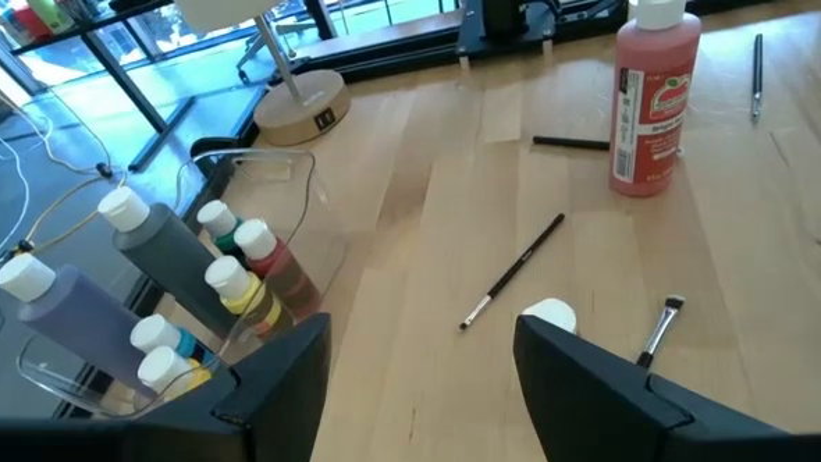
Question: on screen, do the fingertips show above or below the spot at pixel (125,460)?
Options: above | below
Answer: above

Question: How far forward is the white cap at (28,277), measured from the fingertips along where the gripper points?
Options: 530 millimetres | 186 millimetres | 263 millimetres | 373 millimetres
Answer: 186 millimetres

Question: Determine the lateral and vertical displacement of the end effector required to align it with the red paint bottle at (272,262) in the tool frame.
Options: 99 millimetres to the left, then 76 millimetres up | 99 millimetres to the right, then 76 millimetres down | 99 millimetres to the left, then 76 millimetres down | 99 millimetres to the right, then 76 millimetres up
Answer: 99 millimetres to the left, then 76 millimetres down

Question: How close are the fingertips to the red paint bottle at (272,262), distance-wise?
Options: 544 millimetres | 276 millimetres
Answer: 276 millimetres

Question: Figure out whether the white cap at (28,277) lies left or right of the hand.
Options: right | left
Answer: left

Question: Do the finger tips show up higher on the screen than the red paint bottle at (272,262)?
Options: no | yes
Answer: no

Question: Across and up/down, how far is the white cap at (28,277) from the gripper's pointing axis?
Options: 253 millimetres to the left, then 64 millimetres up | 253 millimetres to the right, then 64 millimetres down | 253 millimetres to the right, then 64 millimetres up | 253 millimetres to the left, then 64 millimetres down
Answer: 253 millimetres to the left, then 64 millimetres down

